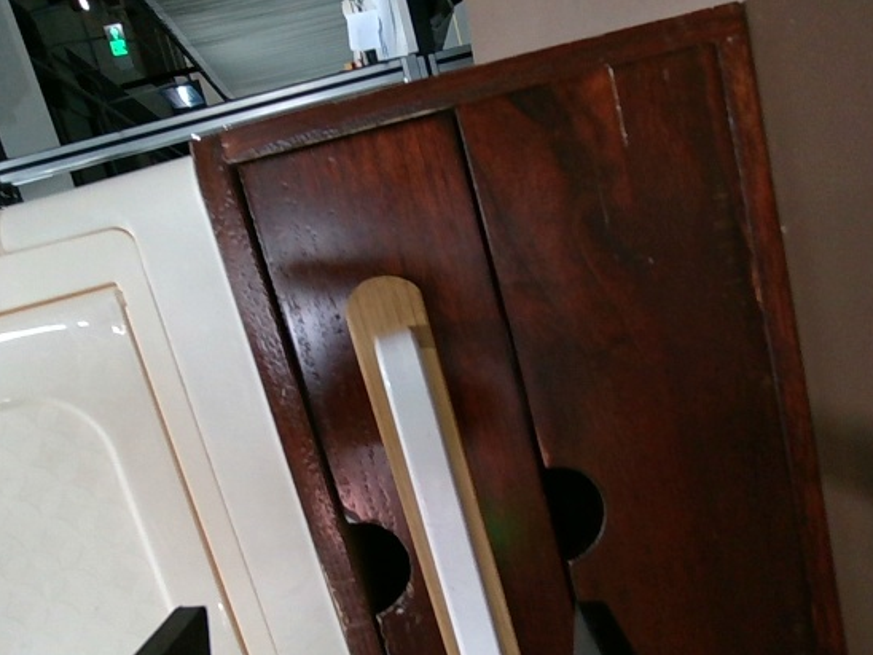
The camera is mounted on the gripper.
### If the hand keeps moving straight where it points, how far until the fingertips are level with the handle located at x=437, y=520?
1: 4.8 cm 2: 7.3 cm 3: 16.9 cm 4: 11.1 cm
1

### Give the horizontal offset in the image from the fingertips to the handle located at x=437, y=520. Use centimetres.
Right 1.4 cm.

